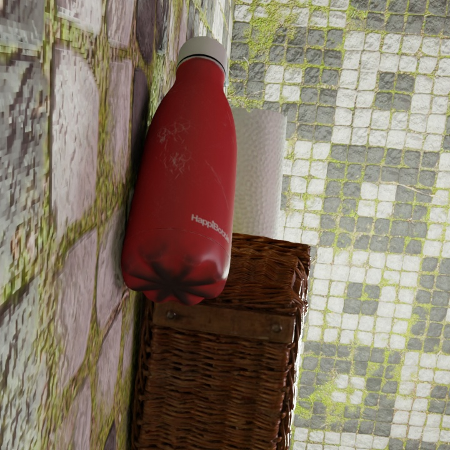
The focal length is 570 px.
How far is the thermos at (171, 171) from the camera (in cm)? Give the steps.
Edges: (198, 36), (171, 301)
Physical size parallel to the image plane ≈ 20.5 cm
Apparent size = √((198 − 171)² + (301 − 36)²) = 266 px
Depth = focal length × physical size / apparent size = 570 × 20.5 / 266 = 43.9 cm
